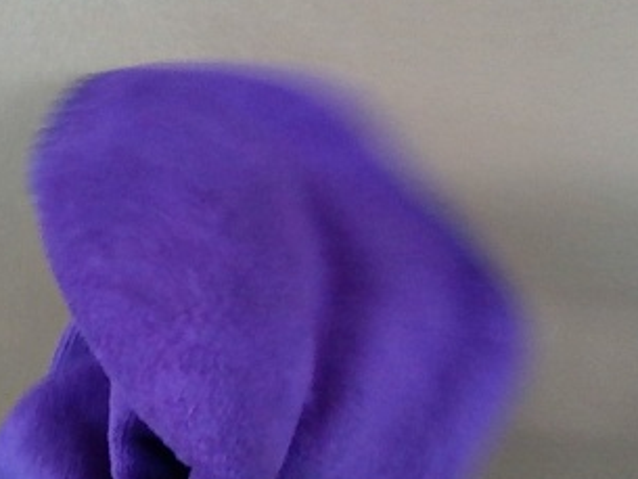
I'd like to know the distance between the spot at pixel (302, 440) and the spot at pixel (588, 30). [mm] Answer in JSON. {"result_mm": 133}
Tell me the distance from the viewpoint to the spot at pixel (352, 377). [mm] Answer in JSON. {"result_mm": 214}
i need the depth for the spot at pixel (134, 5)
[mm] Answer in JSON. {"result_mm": 220}
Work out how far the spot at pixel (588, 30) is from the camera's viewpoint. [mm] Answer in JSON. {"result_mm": 219}
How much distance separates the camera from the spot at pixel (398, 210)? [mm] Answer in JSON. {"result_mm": 231}
